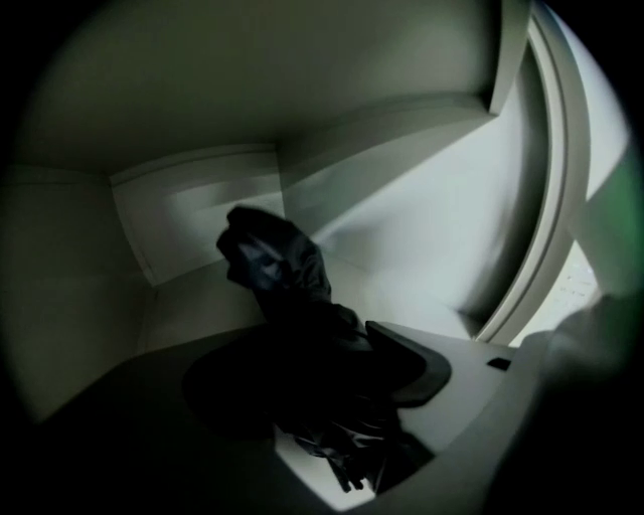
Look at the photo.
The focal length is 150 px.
What is the depth value of the point at x=199, y=251? 23.2 cm
